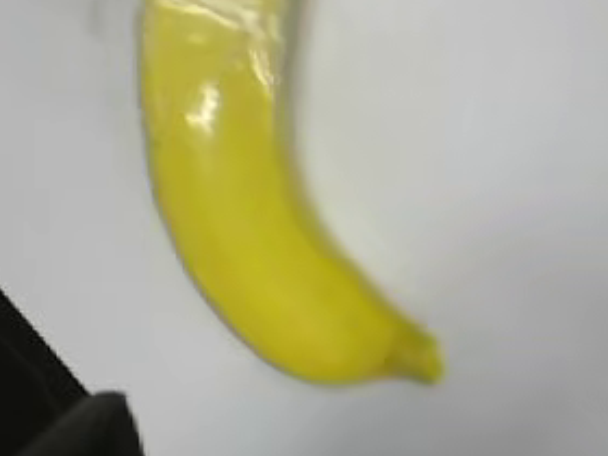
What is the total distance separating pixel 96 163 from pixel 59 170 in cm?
1.1

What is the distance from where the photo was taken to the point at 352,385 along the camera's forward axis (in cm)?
28.5

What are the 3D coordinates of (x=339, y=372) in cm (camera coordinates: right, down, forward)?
(0.9, 3.7, 27.3)

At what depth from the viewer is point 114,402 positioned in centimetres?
11.7

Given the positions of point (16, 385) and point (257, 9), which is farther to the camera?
point (16, 385)

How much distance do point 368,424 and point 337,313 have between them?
0.037 meters

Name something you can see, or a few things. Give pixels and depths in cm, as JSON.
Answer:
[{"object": "banana", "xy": [233, 142], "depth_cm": 26.5}]

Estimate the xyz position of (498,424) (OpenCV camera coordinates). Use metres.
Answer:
(0.051, 0.052, 0.277)

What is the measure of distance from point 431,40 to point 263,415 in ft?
0.361

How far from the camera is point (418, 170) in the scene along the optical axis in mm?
276

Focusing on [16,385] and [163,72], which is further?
[16,385]

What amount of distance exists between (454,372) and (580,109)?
76 mm

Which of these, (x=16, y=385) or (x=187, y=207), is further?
(x=16, y=385)

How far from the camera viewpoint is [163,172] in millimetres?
268

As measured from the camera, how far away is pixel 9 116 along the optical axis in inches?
11.87

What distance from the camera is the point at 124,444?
11.3 centimetres

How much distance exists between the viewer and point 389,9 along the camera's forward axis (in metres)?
0.275

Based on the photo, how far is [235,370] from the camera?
0.960 ft
